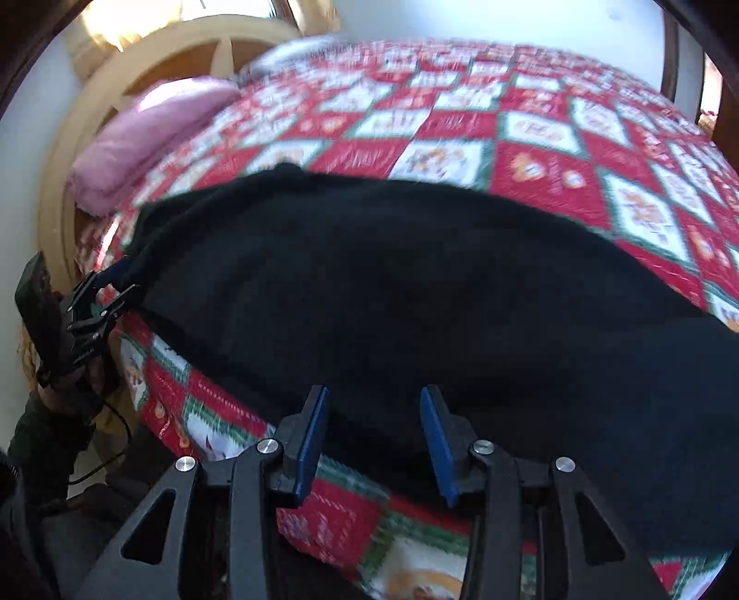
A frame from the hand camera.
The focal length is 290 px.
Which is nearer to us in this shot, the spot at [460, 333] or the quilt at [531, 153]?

The spot at [460, 333], by the look of it.

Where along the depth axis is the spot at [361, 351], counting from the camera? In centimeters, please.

13.7 cm, roughly.

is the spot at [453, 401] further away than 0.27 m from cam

nope

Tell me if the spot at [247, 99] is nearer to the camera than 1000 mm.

yep

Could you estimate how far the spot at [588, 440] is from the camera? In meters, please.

I'd say 0.088 m.

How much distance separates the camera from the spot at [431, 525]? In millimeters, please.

107 mm or so.

